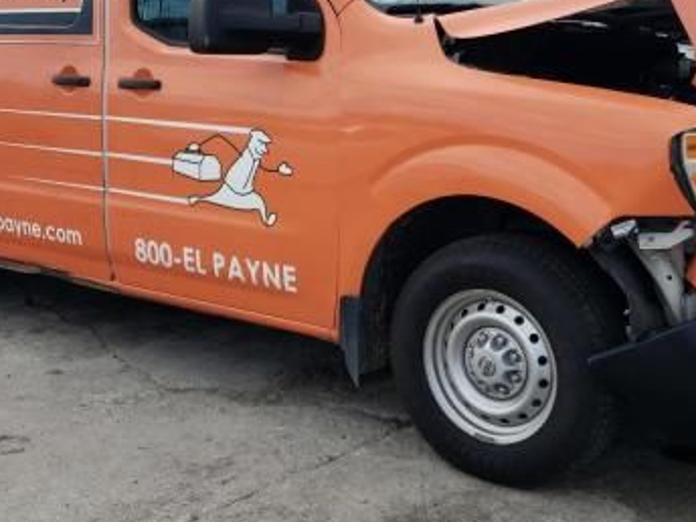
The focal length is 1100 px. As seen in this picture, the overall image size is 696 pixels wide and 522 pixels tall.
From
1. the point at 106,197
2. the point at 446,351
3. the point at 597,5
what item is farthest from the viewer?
the point at 106,197

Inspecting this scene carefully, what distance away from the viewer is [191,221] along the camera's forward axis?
414cm

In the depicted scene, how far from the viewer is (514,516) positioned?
3315 millimetres

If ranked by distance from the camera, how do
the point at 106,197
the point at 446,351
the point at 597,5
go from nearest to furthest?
the point at 597,5, the point at 446,351, the point at 106,197

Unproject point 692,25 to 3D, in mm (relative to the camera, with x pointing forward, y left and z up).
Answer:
(3009, -963, 657)

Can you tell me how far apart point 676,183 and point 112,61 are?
94.1 inches

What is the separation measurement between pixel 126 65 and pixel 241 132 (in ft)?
2.28

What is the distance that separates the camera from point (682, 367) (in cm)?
296

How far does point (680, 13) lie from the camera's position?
300 centimetres

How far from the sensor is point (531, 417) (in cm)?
342

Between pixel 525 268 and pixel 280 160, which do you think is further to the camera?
pixel 280 160

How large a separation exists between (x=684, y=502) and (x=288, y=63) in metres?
1.93

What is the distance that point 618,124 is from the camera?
9.97 feet

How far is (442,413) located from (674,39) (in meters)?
1.45

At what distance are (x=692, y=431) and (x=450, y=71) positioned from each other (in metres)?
1.29

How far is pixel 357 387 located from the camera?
4496mm

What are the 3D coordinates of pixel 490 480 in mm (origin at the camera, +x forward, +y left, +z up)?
(3517, -451, -689)

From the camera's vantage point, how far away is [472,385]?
3.56 meters

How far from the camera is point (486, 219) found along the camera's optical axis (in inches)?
142

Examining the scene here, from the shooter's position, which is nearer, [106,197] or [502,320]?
[502,320]

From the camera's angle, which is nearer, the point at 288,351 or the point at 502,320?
the point at 502,320

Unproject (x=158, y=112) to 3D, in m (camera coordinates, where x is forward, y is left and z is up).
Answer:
(4.18, 0.72, 0.57)

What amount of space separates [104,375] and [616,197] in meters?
2.51
